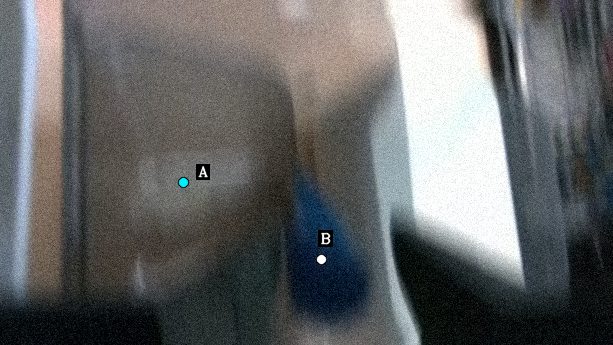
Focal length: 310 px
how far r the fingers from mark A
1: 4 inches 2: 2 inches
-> 1
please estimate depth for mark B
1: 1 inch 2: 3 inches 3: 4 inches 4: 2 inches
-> 3
